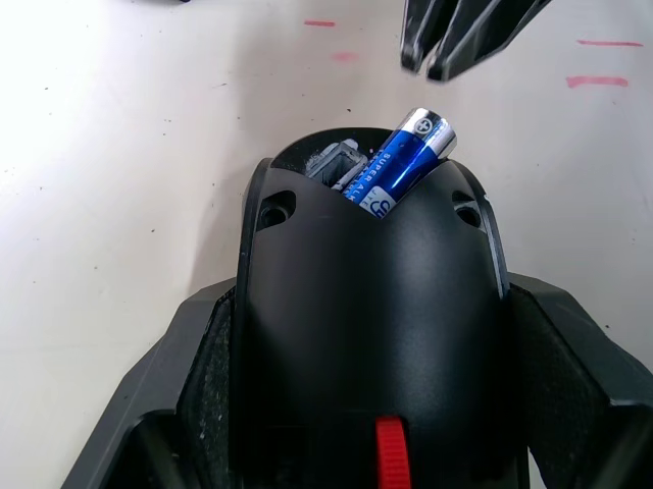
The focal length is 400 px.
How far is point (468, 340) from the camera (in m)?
0.077
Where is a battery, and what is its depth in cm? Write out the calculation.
Position in the image: (422, 140)
Endpoints: (365, 208), (442, 118)
Size in pixels = √((442 − 365)² + (208 − 118)²) = 118 px
Real size ≈ 2.8 cm
Depth = focal length × real size / size in pixels = 400 × 2.8 / 118 = 9.5 cm
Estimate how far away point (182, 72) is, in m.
0.144
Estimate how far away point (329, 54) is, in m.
0.149
